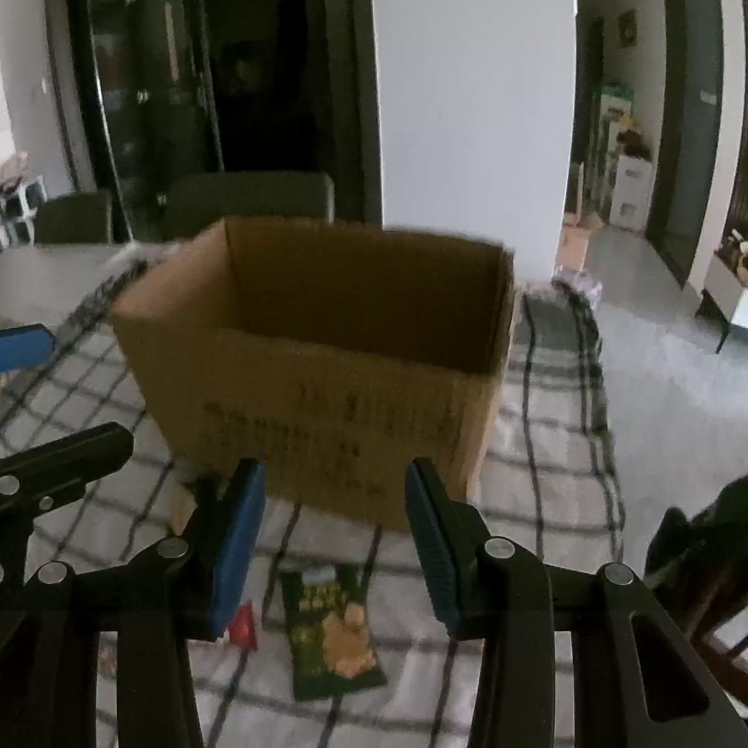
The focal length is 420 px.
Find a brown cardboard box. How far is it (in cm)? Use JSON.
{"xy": [334, 355], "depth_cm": 17.9}
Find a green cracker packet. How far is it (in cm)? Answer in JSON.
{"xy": [334, 661], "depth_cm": 18.9}
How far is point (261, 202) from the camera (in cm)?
69.0
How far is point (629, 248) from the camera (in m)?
2.364
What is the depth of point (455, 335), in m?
0.313
